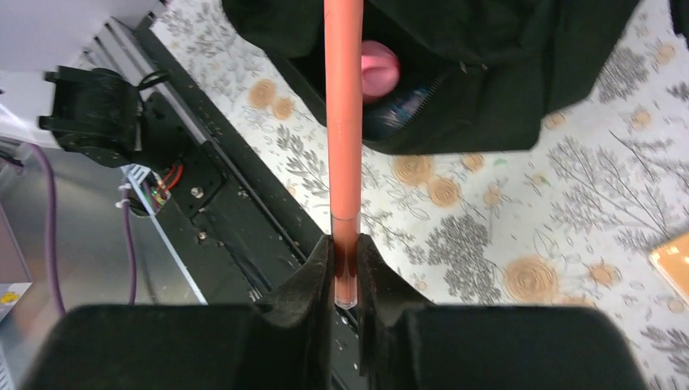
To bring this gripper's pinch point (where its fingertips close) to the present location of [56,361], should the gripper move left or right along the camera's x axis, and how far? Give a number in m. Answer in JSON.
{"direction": "left", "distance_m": 0.025}

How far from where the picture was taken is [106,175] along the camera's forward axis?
51.7 centimetres

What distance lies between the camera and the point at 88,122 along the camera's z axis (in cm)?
33.4

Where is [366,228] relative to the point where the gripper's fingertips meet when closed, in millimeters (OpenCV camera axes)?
(20, 12, 208)

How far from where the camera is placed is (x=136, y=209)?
0.48 meters

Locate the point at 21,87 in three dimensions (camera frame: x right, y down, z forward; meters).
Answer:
(-0.293, -0.100, 0.312)

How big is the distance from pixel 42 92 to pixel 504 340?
428 mm

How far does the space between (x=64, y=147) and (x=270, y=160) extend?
0.670 ft

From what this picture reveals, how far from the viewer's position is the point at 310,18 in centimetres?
22.5

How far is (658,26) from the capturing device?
29.5cm

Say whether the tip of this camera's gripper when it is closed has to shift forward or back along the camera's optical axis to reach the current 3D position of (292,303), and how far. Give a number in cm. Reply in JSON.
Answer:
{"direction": "back", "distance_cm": 7.3}

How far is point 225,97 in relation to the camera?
0.46 m

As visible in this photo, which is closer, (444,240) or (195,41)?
(444,240)

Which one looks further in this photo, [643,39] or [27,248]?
[27,248]

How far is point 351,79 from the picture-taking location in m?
0.11

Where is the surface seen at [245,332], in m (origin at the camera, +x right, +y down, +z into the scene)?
(-0.009, 0.012, 0.032)

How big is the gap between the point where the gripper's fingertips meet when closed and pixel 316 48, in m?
0.16

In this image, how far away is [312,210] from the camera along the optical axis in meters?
0.38

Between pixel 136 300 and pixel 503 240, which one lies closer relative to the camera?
pixel 503 240

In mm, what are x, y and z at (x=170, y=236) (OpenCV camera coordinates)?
(-227, 47, 447)

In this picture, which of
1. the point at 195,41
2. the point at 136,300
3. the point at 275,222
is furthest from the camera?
the point at 195,41

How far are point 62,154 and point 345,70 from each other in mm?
653

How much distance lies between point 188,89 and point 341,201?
45.3 cm

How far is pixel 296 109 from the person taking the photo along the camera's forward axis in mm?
414

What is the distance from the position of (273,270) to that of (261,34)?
0.24 m

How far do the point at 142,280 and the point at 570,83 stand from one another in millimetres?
505

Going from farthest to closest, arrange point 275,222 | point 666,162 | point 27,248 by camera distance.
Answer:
point 27,248
point 275,222
point 666,162
